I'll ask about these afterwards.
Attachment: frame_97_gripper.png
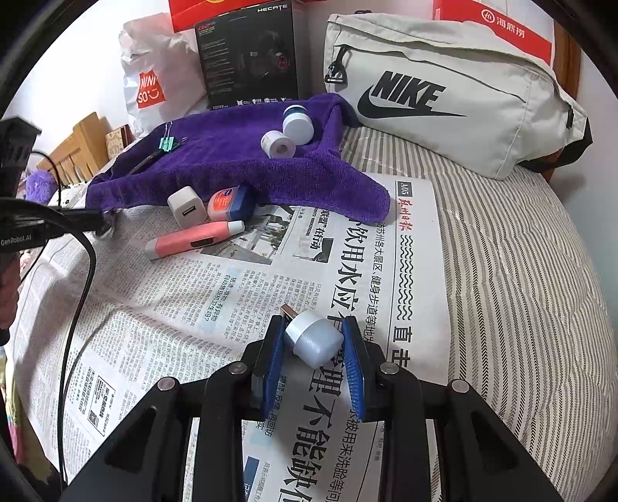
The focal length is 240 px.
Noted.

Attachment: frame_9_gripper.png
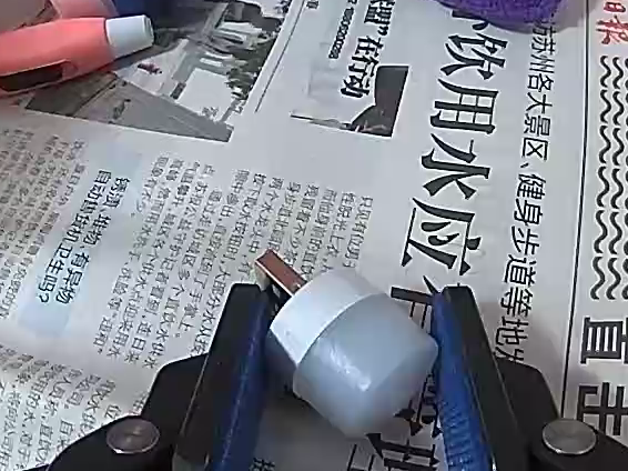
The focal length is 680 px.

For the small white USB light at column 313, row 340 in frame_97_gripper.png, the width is 2.0 centimeters.
